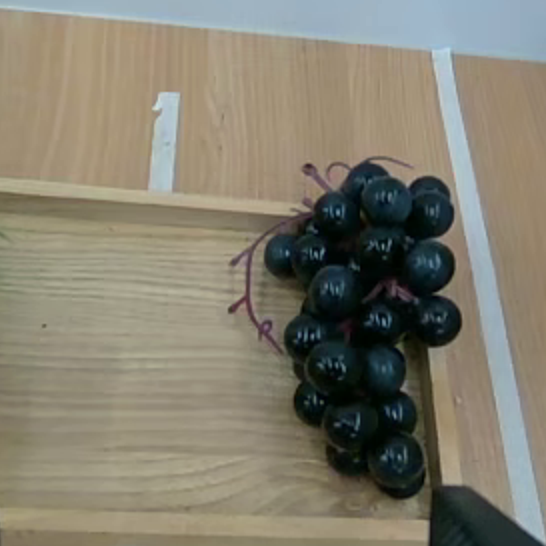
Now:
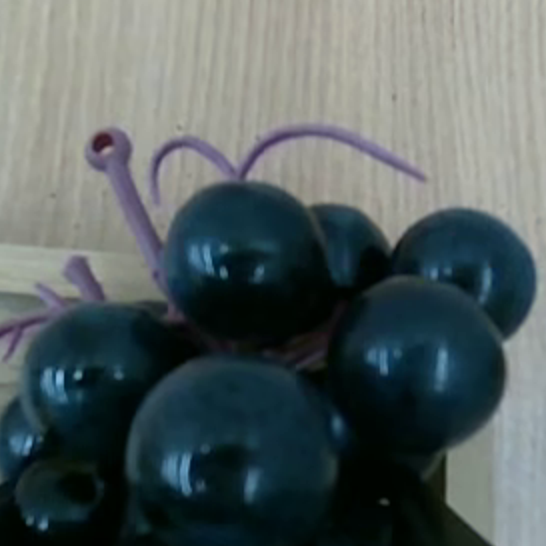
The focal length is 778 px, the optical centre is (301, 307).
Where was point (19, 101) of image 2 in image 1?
[239, 174]
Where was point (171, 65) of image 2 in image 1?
[295, 163]
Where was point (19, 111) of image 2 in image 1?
[240, 177]
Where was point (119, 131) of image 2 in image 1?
[280, 183]
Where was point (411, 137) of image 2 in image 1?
hidden
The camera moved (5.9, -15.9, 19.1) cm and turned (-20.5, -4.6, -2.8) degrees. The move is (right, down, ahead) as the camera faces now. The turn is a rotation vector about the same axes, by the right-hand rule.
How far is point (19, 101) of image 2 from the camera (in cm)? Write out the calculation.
Match in image 1: (239, 174)
Lens distortion: small
With the camera's turn undone = (239, 174) rotated by (20.5, 4.6, 2.8) degrees = (313, -147)
Shift in x = 313 − 19 = 294 px
Pixels from centre = 313 − 301 = 12 px
Depth = (focal length × move right − pixels from centre × move ahead) ÷ shift = (778 × 5.9 − 12 × 19.1) ÷ 294 = (4590.2 − 229.2) ÷ 294 = 4361 ÷ 294 = 14.8 cm
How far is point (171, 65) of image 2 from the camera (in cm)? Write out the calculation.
Match in image 1: (295, 163)
Lens distortion: small
With the camera's turn undone = (295, 163) rotated by (20.5, 4.6, 2.8) degrees = (378, -160)
Shift in y = -160 − 65 = -225 px
Pixels from centre = -160 − 307 = -467 px
Depth = (focal length × move down − pixels from centre × move ahead) ÷ shift = (778 × (-15.9) − (-467) × 19.1) ÷ (-225) = (-12370.2 − (-8919.7)) ÷ (-225) = -3450.5 ÷ (-225) = 15.3 cm
